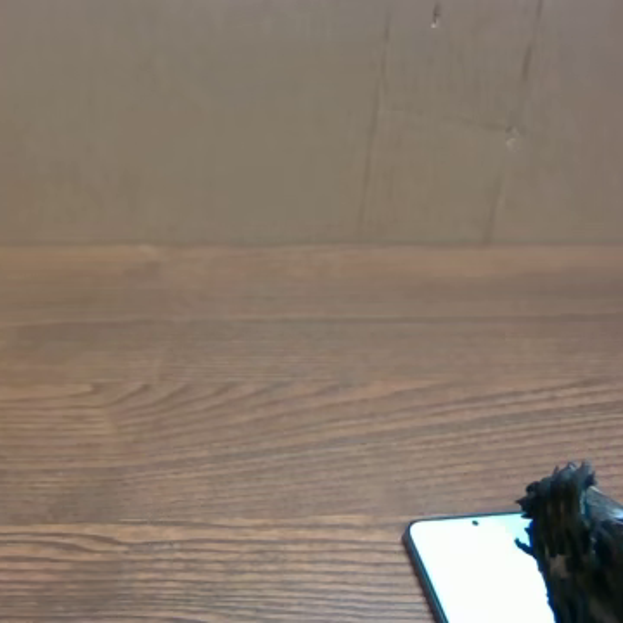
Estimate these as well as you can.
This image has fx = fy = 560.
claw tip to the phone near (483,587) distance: 22.8 cm.
